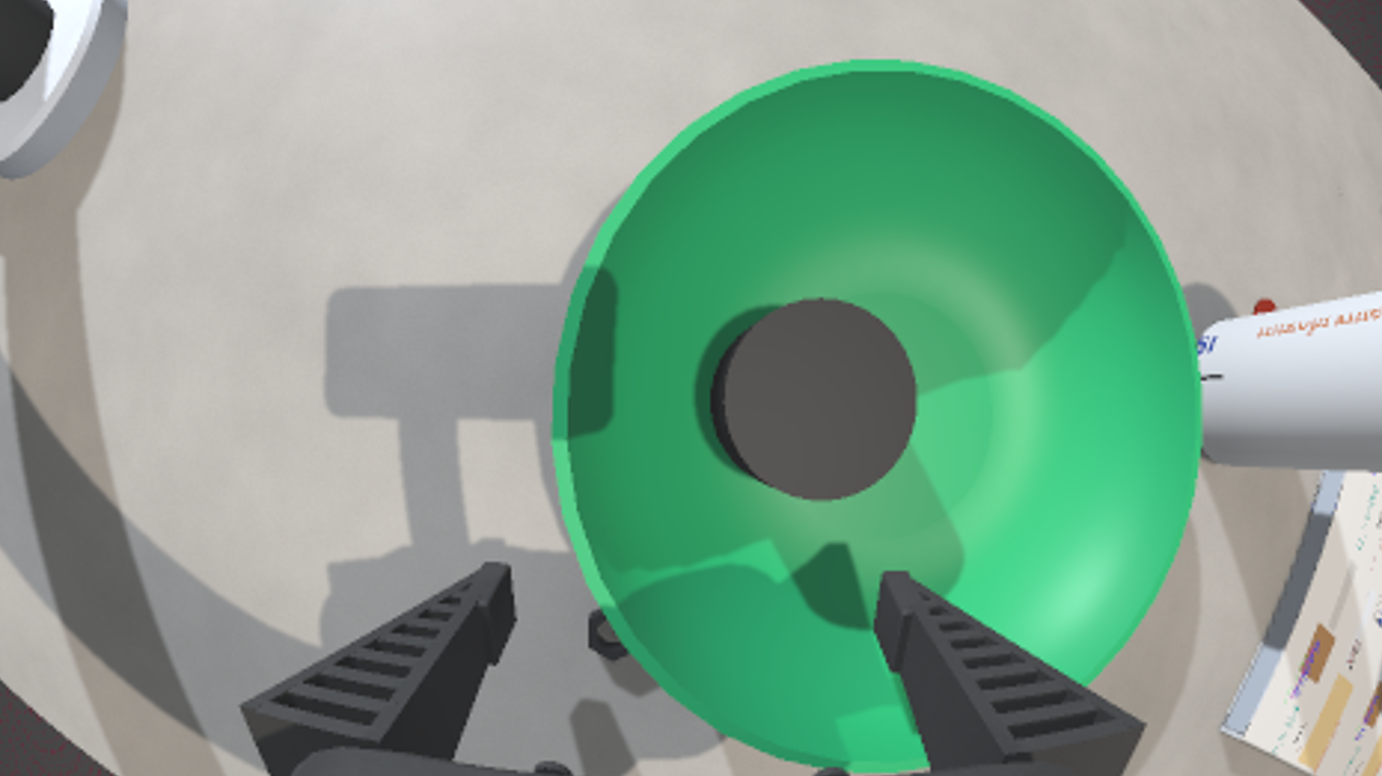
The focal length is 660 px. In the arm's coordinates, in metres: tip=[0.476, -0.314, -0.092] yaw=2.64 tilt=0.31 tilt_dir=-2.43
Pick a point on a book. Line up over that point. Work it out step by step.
Book: pixel (1347, 631)
Where the gripper would land: (693, 597)
Offset right in the picture: about 0.302 m
Offset up in the picture: about -0.061 m
Picture right, in the arm's axes = (cos(yaw), sin(yaw)) = (cos(2.64), sin(2.64)) = (-0.877, 0.481)
Picture up, in the arm's axes = (-sin(yaw), cos(yaw)) = (-0.481, -0.877)
Move = offset right * picture right + offset up * picture up = 0.302 * (-0.877, 0.481) + (-0.061) * (-0.481, -0.877) = (-0.236, 0.199) m
New position = tip + move = (0.476, -0.314) + (-0.236, 0.199) = (0.240, -0.115) m
Distance to move = sqrt((-0.236)^2 + 0.199^2) = 0.309 m
Lined up already (within 0.02 m)? 0.309 >= 0.02, so no
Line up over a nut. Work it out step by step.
Nut: pixel (598, 640)
Where the gripper would land: (693, 597)
Offset right in the picture: about -0.022 m
Offset up in the picture: about -0.016 m
Picture right, in the arm's axes = (cos(yaw), sin(yaw)) = (cos(2.64), sin(2.64)) = (-0.877, 0.481)
Picture up, in the arm's axes = (-sin(yaw), cos(yaw)) = (-0.481, -0.877)
Move = offset right * picture right + offset up * picture up = -0.022 * (-0.877, 0.481) + (-0.016) * (-0.481, -0.877) = (0.027, 0.003) m
New position = tip + move = (0.476, -0.314) + (0.027, 0.003) = (0.503, -0.311) m
Distance to move = sqrt(0.027^2 + 0.003^2) = 0.027 m
Lined up already (within 0.02 m)? 0.027 >= 0.02, so no
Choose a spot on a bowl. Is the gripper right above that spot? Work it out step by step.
Bowl: pixel (997, 453)
Where the gripper would land: (693, 597)
Offset right in the picture: about 0.088 m
Offset up in the picture: about 0.032 m
Picture right, in the arm's axes = (cos(yaw), sin(yaw)) = (cos(2.64), sin(2.64)) = (-0.877, 0.481)
Picture up, in the arm's axes = (-sin(yaw), cos(yaw)) = (-0.481, -0.877)
Move = offset right * picture right + offset up * picture up = 0.088 * (-0.877, 0.481) + 0.032 * (-0.481, -0.877) = (-0.093, 0.014) m
New position = tip + move = (0.476, -0.314) + (-0.093, 0.014) = (0.383, -0.300) m
Distance to move = sqrt((-0.093)^2 + 0.014^2) = 0.094 m
Lined up (within 0.02 m)? 0.094 >= 0.02, so no
